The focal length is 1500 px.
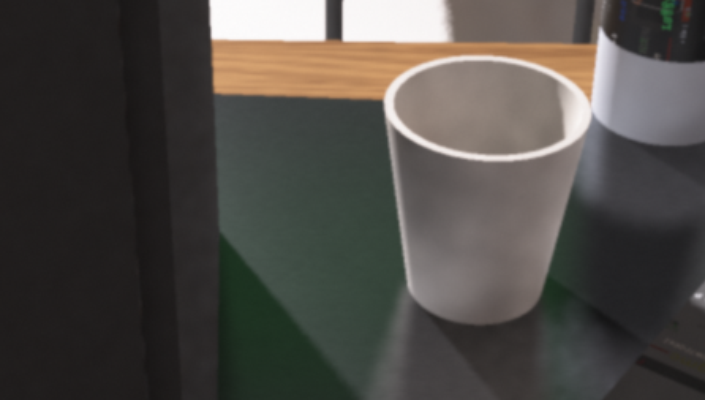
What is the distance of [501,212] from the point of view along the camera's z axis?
19.49 inches

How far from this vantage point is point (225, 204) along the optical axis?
1.938 ft

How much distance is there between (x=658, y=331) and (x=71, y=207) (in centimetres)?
32.6

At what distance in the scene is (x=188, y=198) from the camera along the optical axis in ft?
1.047

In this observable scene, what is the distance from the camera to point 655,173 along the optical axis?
0.614 metres

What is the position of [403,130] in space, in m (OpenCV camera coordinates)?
(0.017, -0.023, 0.494)

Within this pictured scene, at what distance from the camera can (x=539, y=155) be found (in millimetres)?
483

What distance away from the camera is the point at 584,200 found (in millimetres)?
597

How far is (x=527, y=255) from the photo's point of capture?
1.684ft

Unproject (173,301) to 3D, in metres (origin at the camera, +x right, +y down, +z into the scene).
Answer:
(-0.031, 0.017, 0.261)

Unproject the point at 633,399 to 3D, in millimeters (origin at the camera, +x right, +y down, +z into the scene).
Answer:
(86, 61, 461)

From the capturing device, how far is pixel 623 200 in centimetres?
59.7

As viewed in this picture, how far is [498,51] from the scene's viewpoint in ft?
2.313
